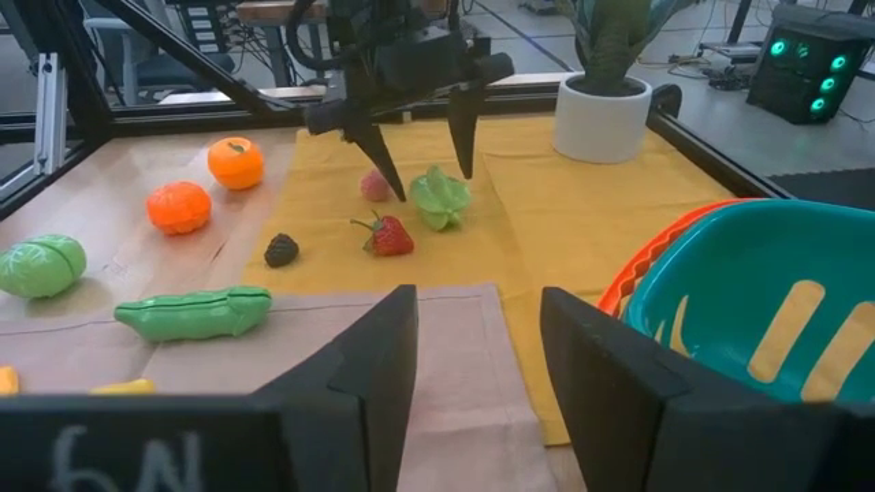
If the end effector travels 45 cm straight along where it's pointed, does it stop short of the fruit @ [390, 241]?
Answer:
no
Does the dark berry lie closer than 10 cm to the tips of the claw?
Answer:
no
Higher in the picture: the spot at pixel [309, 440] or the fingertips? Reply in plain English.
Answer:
The fingertips are higher in the picture.
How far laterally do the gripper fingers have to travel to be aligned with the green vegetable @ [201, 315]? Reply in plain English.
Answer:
Close to 16 cm left.
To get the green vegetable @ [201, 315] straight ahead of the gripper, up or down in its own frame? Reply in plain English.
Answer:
Move the gripper down.
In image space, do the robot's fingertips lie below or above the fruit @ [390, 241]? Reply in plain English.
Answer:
In the photo, the robot's fingertips are below the fruit @ [390, 241].
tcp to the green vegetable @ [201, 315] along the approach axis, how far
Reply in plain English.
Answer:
15 cm forward.
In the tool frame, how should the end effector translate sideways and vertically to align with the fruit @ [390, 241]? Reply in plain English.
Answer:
The gripper should go 5 cm left and 6 cm down.
